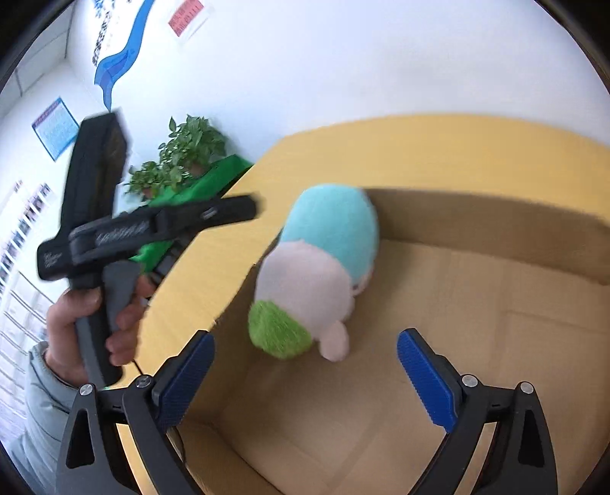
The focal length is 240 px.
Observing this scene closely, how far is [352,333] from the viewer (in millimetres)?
253

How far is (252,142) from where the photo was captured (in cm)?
96.7

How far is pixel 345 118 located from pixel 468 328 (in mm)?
772

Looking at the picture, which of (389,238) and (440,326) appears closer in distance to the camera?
(440,326)

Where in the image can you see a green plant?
[183,156]

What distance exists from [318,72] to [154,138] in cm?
124.7

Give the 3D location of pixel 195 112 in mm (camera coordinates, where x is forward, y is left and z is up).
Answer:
(918, 530, 759)

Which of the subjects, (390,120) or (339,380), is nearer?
(339,380)

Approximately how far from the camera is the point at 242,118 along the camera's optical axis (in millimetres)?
869

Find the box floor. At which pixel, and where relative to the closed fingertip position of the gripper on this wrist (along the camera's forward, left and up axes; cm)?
(470, 317), offset (6.2, -17.2, -1.9)

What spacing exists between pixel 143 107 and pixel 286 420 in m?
1.70

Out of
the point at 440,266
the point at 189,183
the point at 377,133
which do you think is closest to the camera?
the point at 440,266

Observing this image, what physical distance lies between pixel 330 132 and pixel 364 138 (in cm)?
20.1

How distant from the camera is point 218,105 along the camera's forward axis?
0.84 meters

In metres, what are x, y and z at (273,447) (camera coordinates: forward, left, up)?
(0.200, 0.030, -0.202)

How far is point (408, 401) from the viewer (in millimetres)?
174

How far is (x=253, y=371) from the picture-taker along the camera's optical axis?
0.28 meters

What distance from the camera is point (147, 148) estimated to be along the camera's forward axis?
4.396ft

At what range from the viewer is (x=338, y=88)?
0.62 metres
